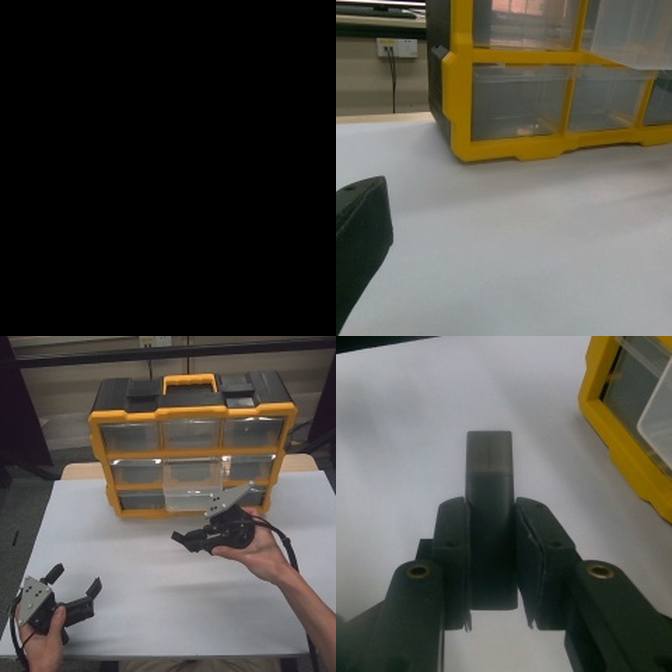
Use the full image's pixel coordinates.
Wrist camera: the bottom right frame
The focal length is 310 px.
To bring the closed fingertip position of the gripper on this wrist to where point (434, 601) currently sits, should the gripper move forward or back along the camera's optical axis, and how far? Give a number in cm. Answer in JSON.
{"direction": "back", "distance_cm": 5.5}

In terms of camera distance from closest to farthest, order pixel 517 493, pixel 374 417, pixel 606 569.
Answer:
pixel 606 569 → pixel 517 493 → pixel 374 417

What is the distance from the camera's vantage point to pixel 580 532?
0.864 feet

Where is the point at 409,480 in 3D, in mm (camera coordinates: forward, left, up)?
(282, 91, 22)

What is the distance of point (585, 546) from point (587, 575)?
0.20 meters

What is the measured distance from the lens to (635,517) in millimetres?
275

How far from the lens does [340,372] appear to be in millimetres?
370

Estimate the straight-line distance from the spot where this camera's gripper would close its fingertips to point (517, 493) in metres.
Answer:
0.17

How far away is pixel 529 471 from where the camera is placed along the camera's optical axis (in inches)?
11.70

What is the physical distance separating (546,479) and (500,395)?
13.1 cm

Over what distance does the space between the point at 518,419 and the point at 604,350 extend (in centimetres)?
10.1

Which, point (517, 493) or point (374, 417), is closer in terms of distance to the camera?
point (517, 493)

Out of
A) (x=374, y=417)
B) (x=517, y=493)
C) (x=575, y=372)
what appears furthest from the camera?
(x=575, y=372)

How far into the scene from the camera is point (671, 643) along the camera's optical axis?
0.05 m

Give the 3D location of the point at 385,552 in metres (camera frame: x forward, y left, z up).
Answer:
(0.241, 0.098, -0.040)

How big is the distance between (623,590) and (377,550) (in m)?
0.22

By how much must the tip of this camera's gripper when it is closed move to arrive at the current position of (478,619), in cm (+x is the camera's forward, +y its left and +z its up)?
(10.6, 1.2, -7.7)

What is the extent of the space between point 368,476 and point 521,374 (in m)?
0.23

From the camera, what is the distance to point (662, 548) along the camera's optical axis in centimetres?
26.0

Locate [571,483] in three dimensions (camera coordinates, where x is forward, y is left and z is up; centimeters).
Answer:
(29.1, -6.1, 1.9)

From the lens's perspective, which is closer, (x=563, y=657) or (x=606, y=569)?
(x=606, y=569)

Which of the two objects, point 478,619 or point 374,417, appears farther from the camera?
point 374,417

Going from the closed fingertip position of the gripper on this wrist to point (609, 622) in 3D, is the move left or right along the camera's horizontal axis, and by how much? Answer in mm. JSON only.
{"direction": "right", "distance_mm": 24}

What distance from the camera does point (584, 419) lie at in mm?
341

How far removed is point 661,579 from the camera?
24.6cm

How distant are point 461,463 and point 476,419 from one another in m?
0.07

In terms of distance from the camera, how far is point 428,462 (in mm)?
296
